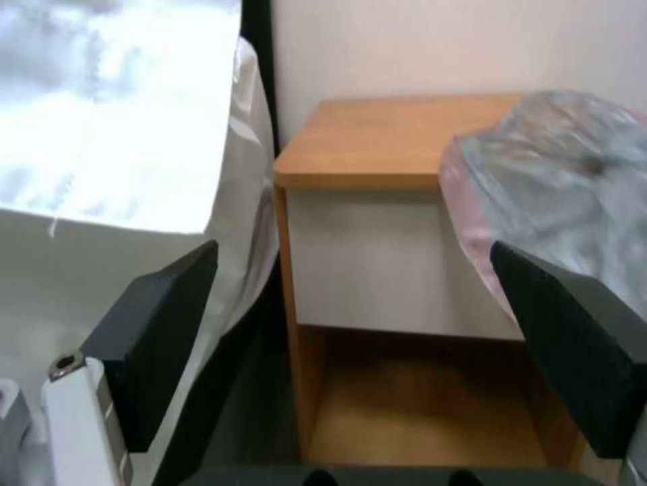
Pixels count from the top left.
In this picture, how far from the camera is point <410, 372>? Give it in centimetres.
approximately 65.3 centimetres

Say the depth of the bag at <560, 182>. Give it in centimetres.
approximately 28.7 centimetres

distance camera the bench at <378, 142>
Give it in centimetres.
approximately 40.3 centimetres

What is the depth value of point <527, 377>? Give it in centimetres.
approximately 58.4 centimetres

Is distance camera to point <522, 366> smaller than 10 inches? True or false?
false

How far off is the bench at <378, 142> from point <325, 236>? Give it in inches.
approximately 4.4 inches

